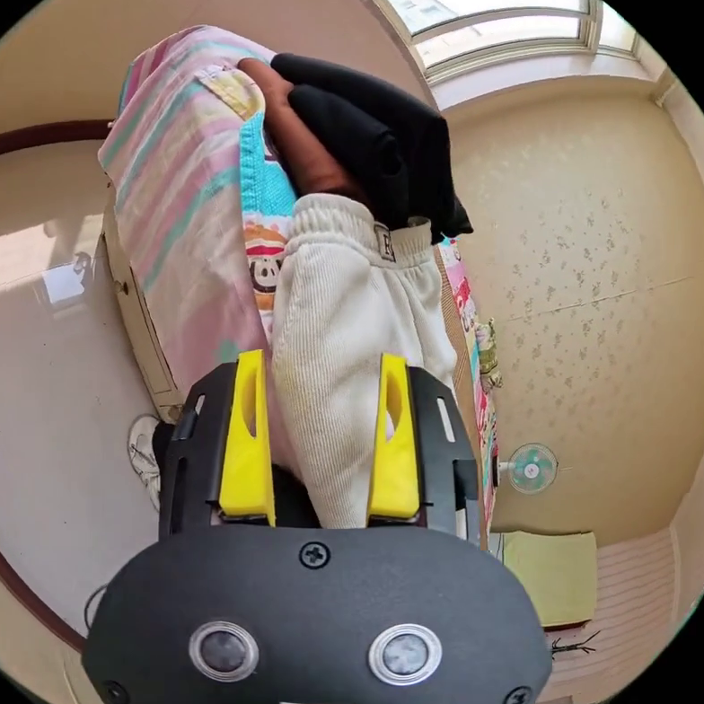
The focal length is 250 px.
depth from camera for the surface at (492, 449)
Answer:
176.6 centimetres.
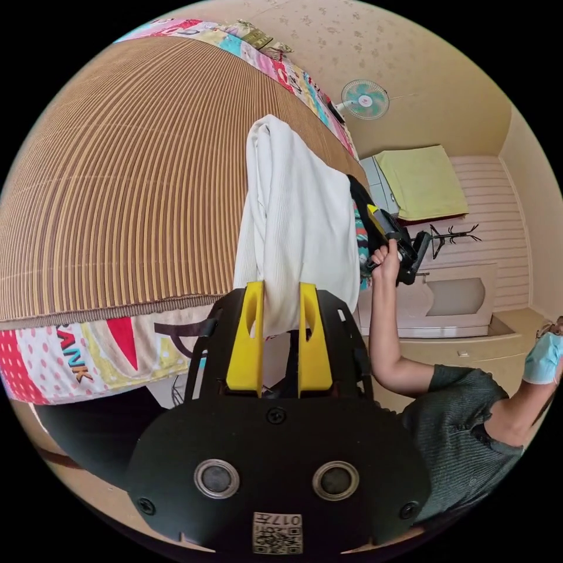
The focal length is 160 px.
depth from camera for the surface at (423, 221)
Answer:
168.1 centimetres.
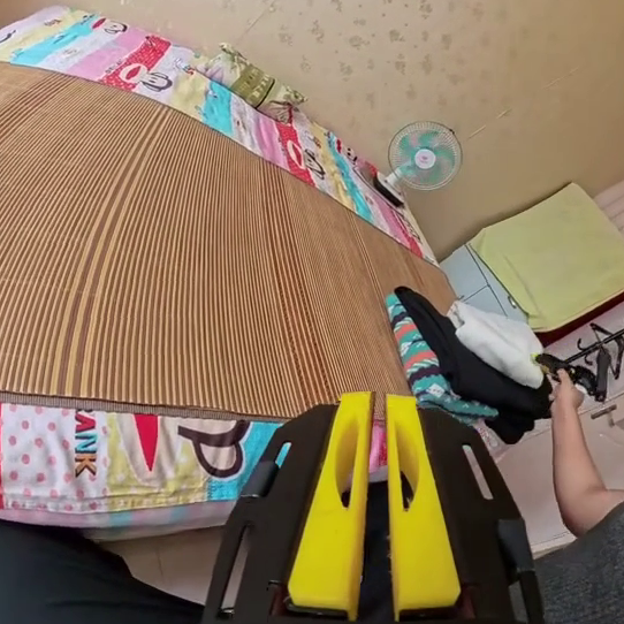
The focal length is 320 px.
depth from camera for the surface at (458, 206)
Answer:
238.7 centimetres.
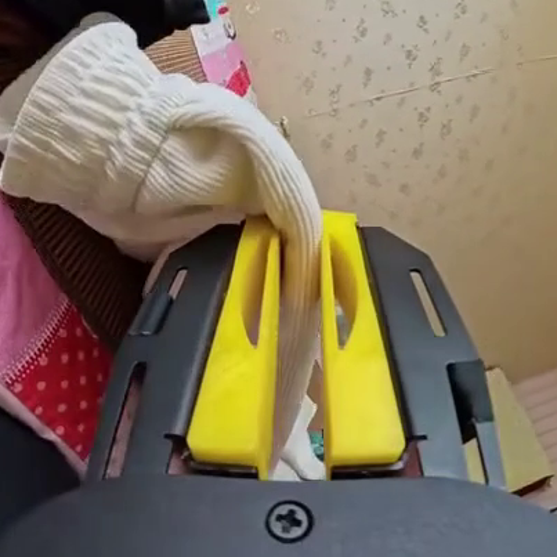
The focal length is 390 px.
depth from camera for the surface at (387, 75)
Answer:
178.6 centimetres.
